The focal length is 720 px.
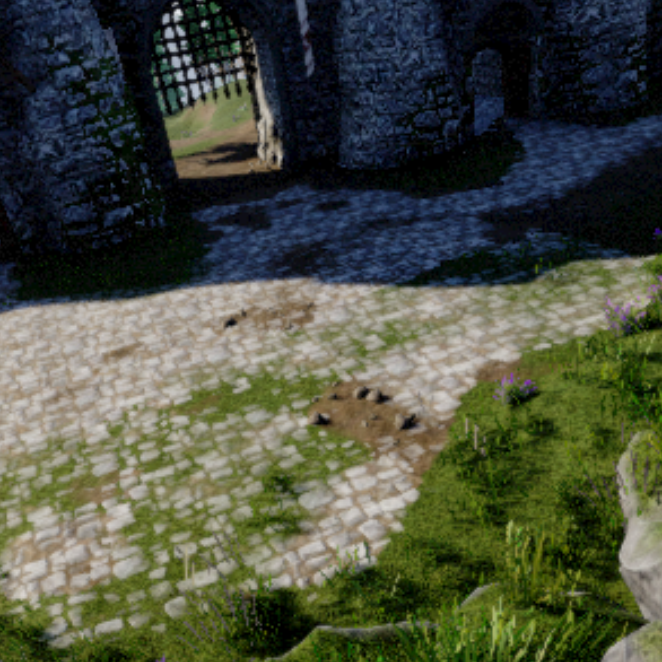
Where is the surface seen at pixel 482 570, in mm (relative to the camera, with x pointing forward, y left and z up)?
(8494, -1846, -2943)

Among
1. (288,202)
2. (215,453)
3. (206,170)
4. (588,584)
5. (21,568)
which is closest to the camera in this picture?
(588,584)

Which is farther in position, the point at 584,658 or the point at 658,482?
the point at 658,482

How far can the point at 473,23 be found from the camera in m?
28.3

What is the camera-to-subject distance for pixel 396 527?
9.43 metres

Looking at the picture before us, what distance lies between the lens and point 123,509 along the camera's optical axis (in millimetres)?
10700

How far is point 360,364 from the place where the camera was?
1378 cm

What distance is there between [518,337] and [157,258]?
1283cm

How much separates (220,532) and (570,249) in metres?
11.1

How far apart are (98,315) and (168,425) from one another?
6.66 metres

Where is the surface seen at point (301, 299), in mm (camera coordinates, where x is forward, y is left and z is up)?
(17069, 703, 587)

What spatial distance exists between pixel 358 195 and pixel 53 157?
9723 mm

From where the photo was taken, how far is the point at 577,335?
44.0 ft

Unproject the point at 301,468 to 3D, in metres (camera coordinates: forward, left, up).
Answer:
(10.99, 0.46, -2.18)

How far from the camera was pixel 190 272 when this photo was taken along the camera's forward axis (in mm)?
21085

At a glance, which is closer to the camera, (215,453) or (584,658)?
(584,658)

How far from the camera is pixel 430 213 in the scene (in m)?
22.3

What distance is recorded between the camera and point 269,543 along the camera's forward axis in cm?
950

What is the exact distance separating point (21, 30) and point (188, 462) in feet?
55.1

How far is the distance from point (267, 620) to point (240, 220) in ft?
59.8

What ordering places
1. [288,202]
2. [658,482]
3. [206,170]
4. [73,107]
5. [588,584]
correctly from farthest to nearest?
[206,170] > [288,202] > [73,107] > [658,482] > [588,584]

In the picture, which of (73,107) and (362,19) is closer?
(73,107)

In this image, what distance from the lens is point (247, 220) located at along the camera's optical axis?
24.9 meters
